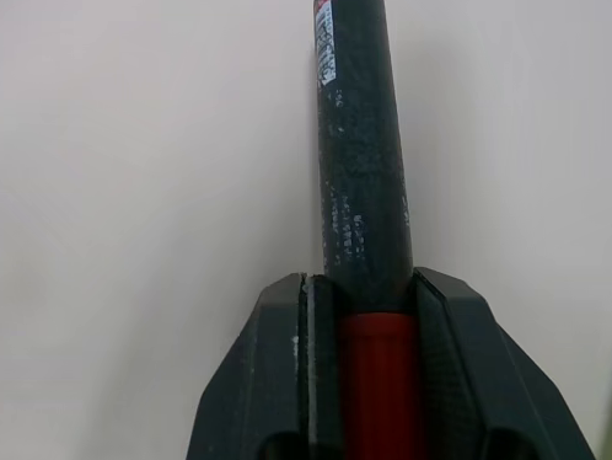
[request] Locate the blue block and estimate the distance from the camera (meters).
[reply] I don't see the blue block anywhere in the frame.
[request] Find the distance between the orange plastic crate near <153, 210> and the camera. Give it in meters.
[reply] There isn't an orange plastic crate in this view.
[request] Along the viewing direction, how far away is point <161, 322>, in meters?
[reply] 0.116 m
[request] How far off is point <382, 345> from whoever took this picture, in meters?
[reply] 0.078 m
